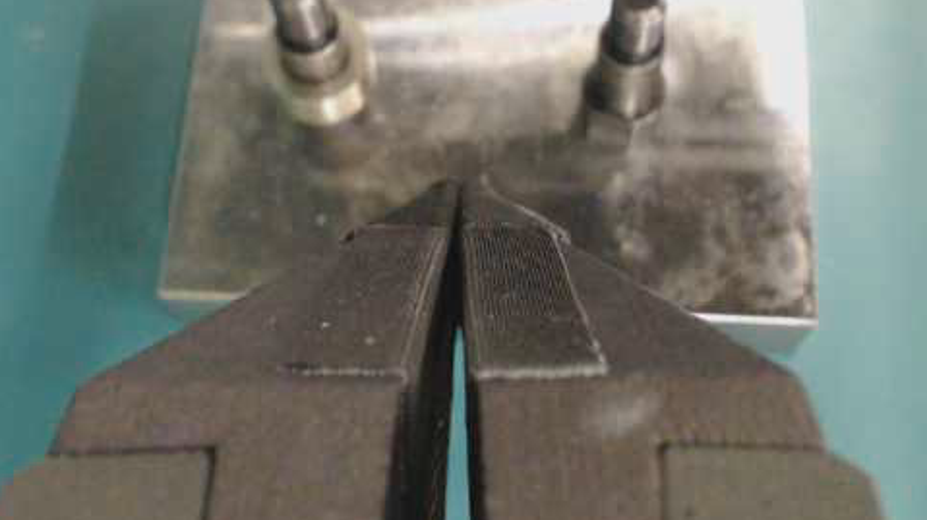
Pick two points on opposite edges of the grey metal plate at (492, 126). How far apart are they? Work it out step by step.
Actual size ~ 14.7 cm
Edges: (186, 104), (808, 142)
Size in the image = sqrt((808 - 186)**2 + (142 - 104)**2) = 623 px
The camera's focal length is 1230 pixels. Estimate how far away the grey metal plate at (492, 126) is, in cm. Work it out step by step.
Depth = focal length * actual size / size in the image = 1230 * 14.7 / 623 = 29.0 cm
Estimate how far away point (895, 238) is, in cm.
30.1
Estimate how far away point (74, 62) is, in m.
0.326
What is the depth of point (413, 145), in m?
0.288
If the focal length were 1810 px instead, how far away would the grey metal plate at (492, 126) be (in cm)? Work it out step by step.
Depth = focal length * actual size / size in the image = 1810 * 14.7 / 623 = 42.7 cm
